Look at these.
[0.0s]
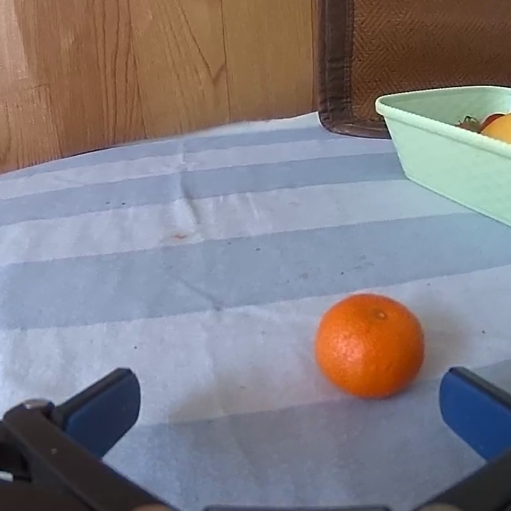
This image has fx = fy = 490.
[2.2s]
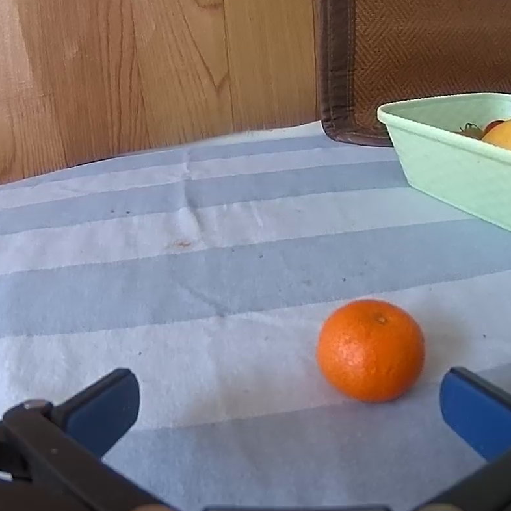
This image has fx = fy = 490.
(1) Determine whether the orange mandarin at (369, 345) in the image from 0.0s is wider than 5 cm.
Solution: nope
